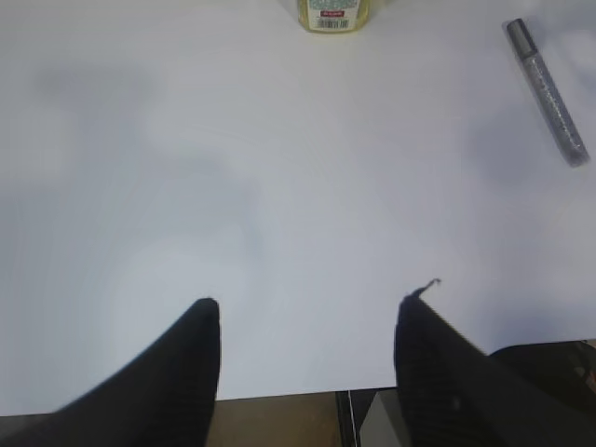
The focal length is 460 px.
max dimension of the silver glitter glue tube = 13.1 centimetres
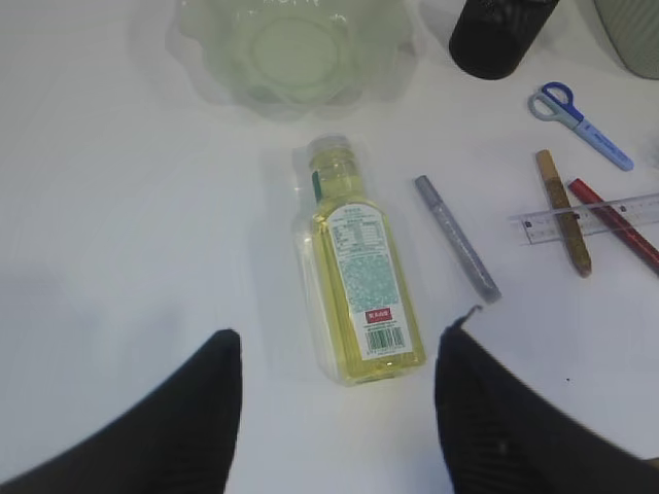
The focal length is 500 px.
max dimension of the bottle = 20.3 centimetres
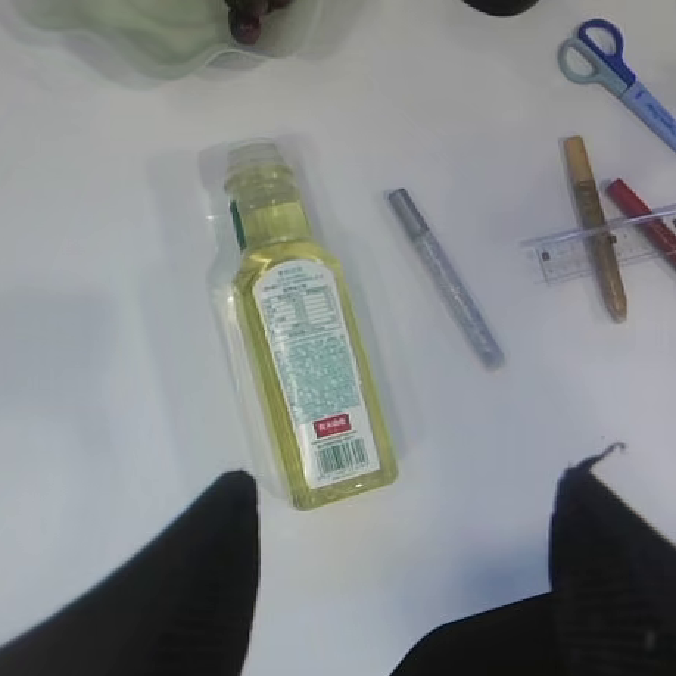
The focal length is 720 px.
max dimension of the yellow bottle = 20.1 centimetres
